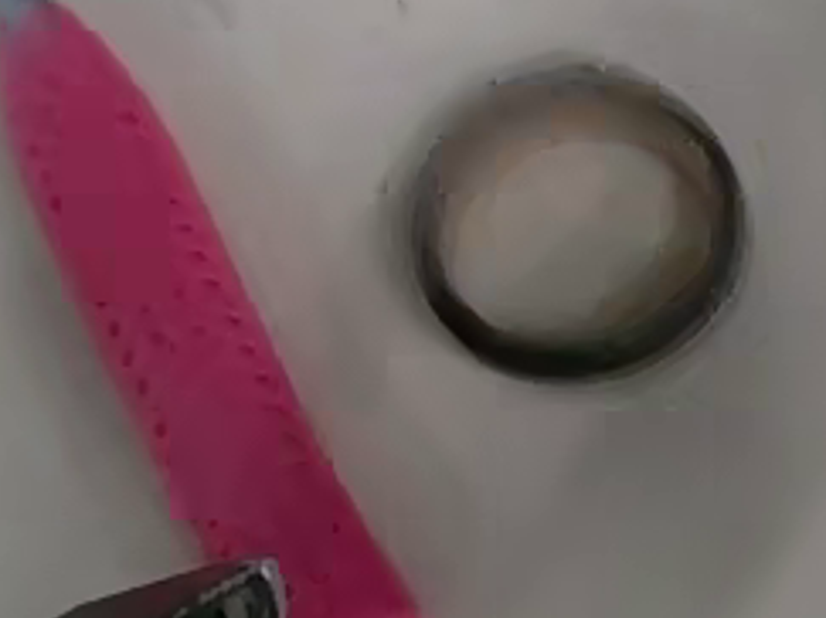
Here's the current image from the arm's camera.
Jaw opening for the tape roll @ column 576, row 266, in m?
Probably around 0.042 metres.
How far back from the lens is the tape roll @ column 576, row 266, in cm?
Maybe 17.0 centimetres.
